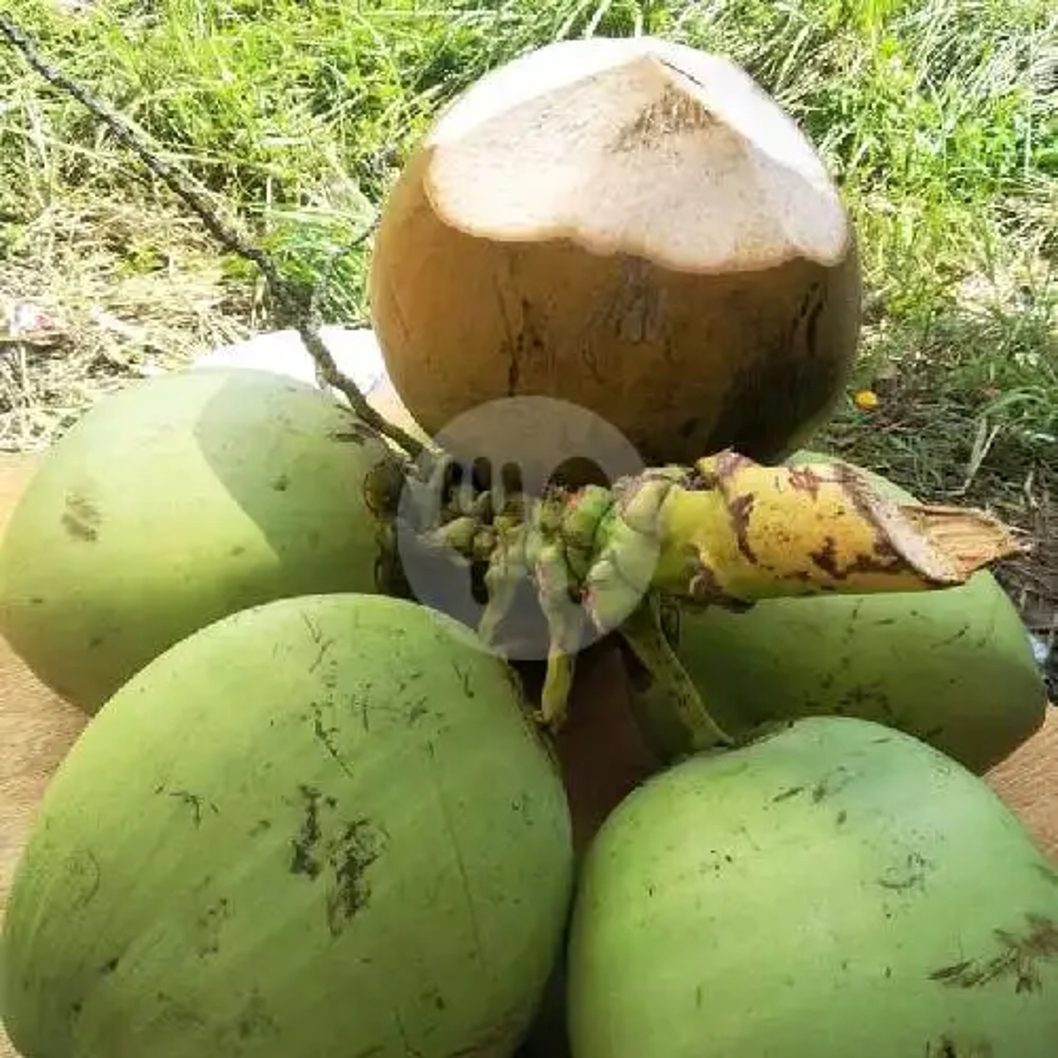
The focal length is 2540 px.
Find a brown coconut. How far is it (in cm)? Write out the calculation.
Pixel: (621, 254)
Endpoints: (384, 208), (858, 297)
Size in pixels = √((858 − 384)² + (297 − 208)²) = 482 px
True size ≈ 17.9 cm
Distance = focal length × true size / size in pixels = 2540 × 17.9 / 482 = 94.3 cm
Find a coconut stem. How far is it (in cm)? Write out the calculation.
Pixel: (697, 561)
Endpoints: (422, 536), (1010, 532)
Size in pixels = √((1010 − 422)² + (536 − 532)²) = 588 px
True size ≈ 19.8 cm
Distance = focal length × true size / size in pixels = 2540 × 19.8 / 588 = 85.5 cm
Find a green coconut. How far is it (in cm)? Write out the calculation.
Pixel: (874, 661)
Endpoints: (676, 644), (1040, 678)
Size in pixels = √((1040 − 676)² + (678 − 644)²) = 366 px
True size ≈ 14.2 cm
Distance = focal length × true size / size in pixels = 2540 × 14.2 / 366 = 98.5 cm
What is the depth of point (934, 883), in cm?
83.0
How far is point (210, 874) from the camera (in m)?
0.833
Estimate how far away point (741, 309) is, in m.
0.930
